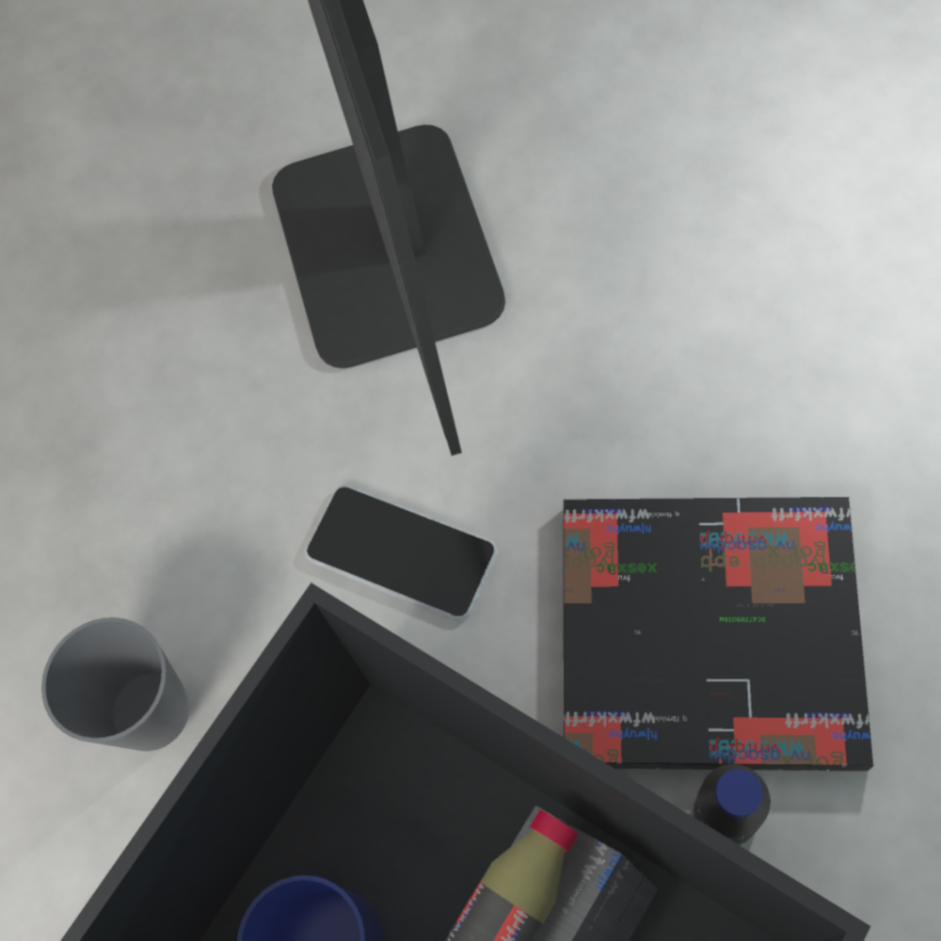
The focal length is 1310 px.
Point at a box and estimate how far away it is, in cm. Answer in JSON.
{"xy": [714, 634], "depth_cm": 98.2}
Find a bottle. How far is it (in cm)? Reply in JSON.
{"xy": [733, 802], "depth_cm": 85.7}
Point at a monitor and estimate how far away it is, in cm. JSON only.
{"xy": [350, 234], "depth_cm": 116.5}
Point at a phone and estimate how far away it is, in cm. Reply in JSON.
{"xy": [402, 552], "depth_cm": 104.6}
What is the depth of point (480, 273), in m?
1.14
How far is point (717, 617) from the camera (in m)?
0.99
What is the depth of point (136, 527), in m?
1.08
